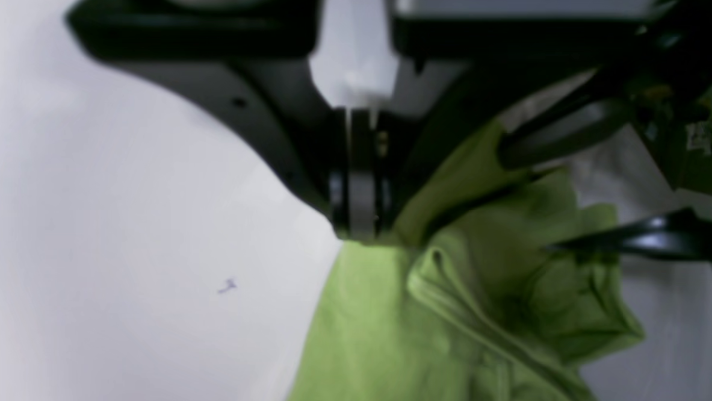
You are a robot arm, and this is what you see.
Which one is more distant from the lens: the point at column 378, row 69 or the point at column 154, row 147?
The point at column 378, row 69
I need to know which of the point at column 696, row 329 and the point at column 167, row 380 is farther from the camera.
The point at column 696, row 329
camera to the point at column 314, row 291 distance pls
Roughly 0.148 m
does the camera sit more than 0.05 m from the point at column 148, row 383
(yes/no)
Yes
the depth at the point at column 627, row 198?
Roughly 0.286 m
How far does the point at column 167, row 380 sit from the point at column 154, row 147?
Roughly 0.087 m
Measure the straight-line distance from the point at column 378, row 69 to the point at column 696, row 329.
Roughly 0.476 m
